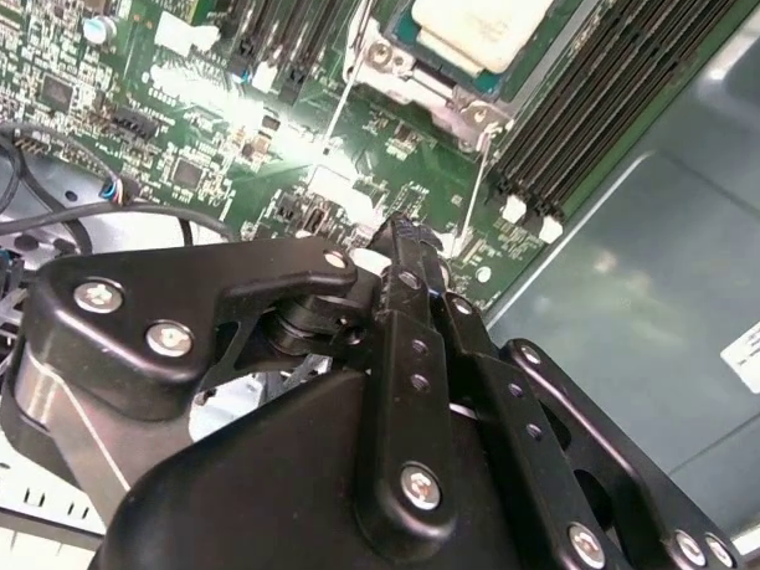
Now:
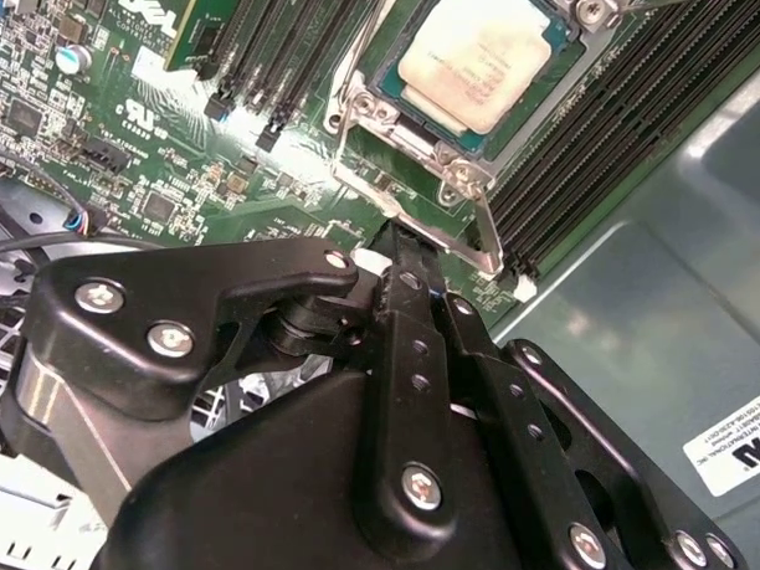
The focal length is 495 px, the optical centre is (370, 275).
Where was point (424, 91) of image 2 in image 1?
[439, 33]
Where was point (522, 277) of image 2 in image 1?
[546, 218]
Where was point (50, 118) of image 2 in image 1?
[80, 92]
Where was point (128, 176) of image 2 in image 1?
[157, 145]
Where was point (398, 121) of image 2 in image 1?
[414, 67]
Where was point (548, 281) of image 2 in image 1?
[573, 221]
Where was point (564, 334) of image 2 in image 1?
[591, 275]
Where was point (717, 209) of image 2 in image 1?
[741, 125]
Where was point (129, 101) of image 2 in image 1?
[154, 68]
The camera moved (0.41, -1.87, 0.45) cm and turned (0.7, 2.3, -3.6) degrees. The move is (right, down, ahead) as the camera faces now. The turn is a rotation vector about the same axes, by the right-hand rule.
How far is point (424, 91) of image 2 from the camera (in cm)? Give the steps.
Match in image 1: (439, 33)
Lens distortion: small
Without the rotation = (439, 33) rotated by (-0.7, -2.3, 3.6) degrees = (433, 46)
Shift in y = 46 − 91 = -45 px
Pixels from centre = 46 − 275 = -229 px
Depth = (focal length × move down − pixels from centre × move ahead) / shift = (495 × (-1.87) − (-229) × 0.45) / (-45) = (-925.65 − (-103.05)) / (-45) = -822.6 / (-45) = 18.3 cm
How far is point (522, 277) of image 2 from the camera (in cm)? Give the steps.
Match in image 1: (546, 218)
Lens distortion: small
Without the rotation = (546, 218) rotated by (-0.7, -2.3, 3.6) degrees = (527, 235)
Shift in y = 235 − 277 = -42 px
Pixels from centre = 235 − 275 = -40 px
Depth = (focal length × move down − pixels from centre × move ahead) / shift = (495 × (-1.87) − (-40) × 0.45) / (-42) = (-925.65 − (-18)) / (-42) = -907.65 / (-42) = 21.6 cm
